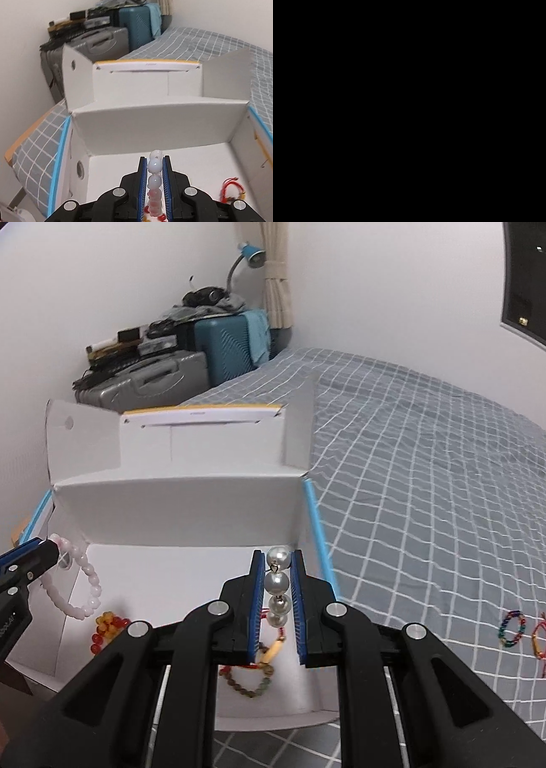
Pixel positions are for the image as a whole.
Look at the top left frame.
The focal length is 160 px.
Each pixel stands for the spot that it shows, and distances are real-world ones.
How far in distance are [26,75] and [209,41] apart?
110.2cm

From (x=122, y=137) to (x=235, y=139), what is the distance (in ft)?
0.819

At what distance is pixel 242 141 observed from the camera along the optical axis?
0.277 m

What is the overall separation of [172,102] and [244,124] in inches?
6.58

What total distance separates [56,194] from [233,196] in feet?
0.975

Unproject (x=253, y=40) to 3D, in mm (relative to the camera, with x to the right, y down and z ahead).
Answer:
(838, -555, 846)

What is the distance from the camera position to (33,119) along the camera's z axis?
76.5cm

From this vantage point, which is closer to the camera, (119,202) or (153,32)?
(119,202)

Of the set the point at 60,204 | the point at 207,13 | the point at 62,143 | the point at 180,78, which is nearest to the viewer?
the point at 60,204

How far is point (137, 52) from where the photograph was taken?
31.63 inches

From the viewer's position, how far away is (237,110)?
10.44 inches

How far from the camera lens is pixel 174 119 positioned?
0.270 m

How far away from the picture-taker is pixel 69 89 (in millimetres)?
257

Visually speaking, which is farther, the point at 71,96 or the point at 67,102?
the point at 71,96

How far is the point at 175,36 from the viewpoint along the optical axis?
0.971 meters

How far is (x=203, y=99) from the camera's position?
0.880 feet

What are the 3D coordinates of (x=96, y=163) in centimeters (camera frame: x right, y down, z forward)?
(-8.4, 10.5, 30.4)
